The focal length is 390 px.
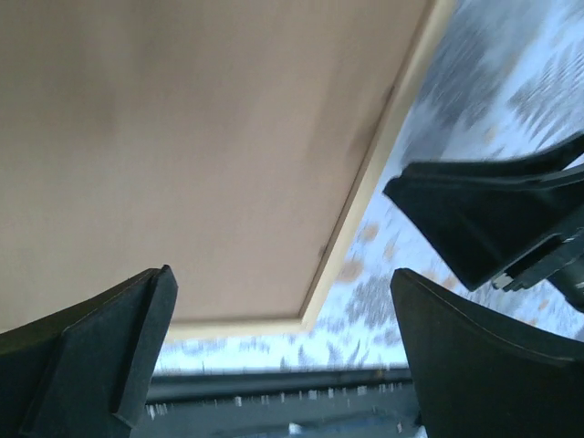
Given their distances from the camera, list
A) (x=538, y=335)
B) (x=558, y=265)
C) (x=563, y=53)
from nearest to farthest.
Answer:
(x=538, y=335) < (x=558, y=265) < (x=563, y=53)

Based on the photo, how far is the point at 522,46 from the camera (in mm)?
311

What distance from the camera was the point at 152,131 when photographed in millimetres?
215

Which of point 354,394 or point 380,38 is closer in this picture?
point 380,38

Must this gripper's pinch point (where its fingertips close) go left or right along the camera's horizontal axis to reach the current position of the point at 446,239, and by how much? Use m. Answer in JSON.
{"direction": "right", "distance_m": 0.096}

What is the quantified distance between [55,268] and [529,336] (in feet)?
0.770

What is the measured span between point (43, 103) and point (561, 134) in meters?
0.437

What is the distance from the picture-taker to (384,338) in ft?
1.387

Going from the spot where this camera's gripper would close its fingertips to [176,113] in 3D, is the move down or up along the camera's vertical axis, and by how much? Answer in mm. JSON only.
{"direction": "up", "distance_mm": 79}

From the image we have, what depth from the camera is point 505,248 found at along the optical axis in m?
0.215

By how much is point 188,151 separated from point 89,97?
57 mm

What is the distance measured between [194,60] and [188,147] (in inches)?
1.86

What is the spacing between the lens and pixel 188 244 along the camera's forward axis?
0.255 m

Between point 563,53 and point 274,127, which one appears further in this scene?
point 563,53

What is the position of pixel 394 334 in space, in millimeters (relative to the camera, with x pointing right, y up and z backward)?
(112, -126, -428)

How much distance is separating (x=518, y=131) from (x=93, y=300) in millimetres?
378

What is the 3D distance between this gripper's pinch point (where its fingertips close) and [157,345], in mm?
50

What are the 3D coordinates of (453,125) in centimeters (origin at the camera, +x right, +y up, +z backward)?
(13.1, 7.5, -31.8)

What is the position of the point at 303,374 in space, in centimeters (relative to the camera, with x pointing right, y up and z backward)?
(1.1, -15.5, -38.9)

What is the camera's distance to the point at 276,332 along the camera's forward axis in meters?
0.335

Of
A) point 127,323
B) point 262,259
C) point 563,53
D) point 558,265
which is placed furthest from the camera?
point 563,53

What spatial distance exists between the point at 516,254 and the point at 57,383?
0.216m

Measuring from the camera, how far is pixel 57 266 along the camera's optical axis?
0.223 metres

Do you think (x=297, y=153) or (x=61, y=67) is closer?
(x=61, y=67)

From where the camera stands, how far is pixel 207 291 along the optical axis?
281 mm

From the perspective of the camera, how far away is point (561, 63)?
0.341m

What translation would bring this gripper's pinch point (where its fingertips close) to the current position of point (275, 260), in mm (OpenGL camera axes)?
(-8, -11, -147)
